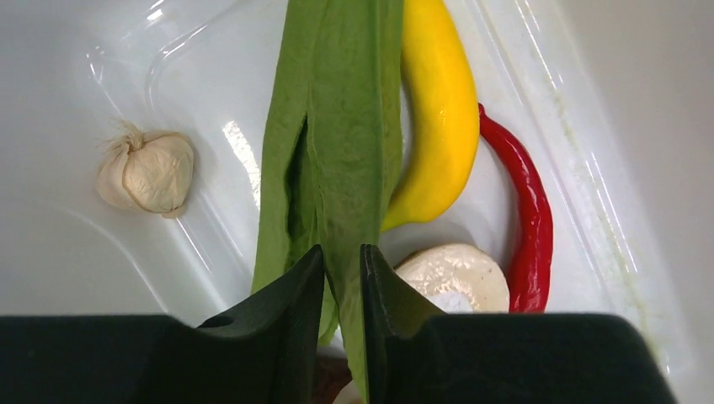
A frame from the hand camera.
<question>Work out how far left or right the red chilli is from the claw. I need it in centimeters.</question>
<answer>Right 10.6 cm.</answer>
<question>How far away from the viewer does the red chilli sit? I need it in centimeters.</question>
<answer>21.3 cm.</answer>
